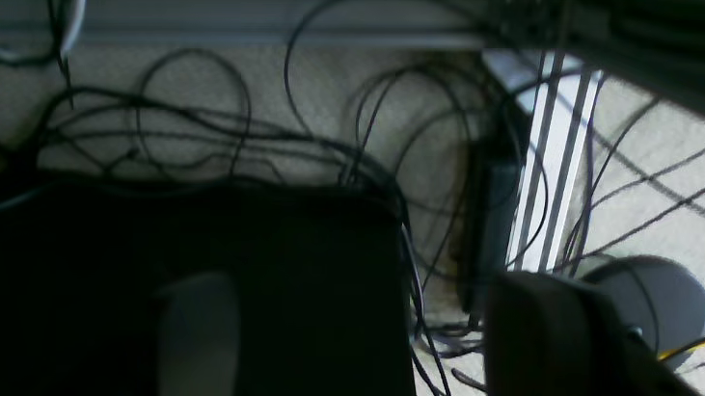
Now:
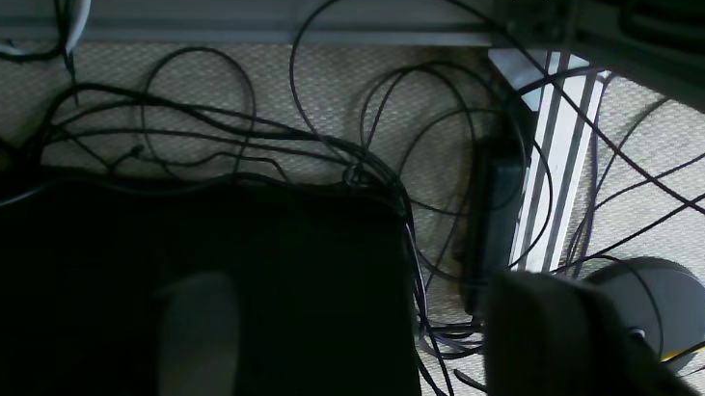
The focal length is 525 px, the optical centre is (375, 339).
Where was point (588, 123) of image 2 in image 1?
[583, 123]
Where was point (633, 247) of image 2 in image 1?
[630, 245]
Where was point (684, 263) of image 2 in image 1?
[681, 261]
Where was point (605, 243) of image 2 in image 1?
[601, 241]
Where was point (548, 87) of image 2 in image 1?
[542, 88]
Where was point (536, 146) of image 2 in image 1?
[531, 147]
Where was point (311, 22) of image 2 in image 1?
[306, 25]
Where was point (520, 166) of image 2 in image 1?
[515, 166]
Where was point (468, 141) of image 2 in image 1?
[463, 142]
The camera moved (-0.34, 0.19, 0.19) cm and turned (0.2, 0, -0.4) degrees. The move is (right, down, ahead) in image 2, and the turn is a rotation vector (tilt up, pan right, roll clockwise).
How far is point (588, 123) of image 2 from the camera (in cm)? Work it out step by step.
Match in image 1: (583, 123)
Lens distortion: small
Corrected for the turn = (583, 123) rotated by (-0.2, 0, 0.4) degrees = (584, 127)
Disparity in x = 584 - 588 = -4 px, too small to triangulate
Estimated depth ~ 58.6 cm
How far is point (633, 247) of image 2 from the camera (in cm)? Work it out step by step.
Match in image 1: (630, 245)
Lens distortion: small
Corrected for the turn = (630, 245) rotated by (-0.2, 0, 0.4) degrees = (630, 249)
Disparity in x = 630 - 633 = -3 px, too small to triangulate
Estimated depth ~ 69.2 cm
